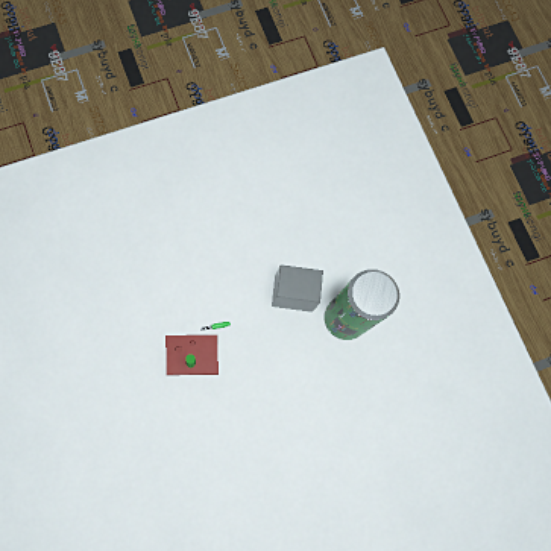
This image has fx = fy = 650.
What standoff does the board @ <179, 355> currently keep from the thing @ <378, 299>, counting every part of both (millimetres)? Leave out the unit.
129
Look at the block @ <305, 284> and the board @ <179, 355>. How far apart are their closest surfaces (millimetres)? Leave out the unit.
74
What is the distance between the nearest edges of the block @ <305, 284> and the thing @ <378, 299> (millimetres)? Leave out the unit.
14
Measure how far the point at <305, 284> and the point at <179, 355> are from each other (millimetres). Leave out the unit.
168
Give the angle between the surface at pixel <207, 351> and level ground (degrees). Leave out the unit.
0
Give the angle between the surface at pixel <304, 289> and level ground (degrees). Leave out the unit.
0
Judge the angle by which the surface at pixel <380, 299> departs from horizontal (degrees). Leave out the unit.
0
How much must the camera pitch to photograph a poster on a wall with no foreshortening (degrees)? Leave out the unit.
74
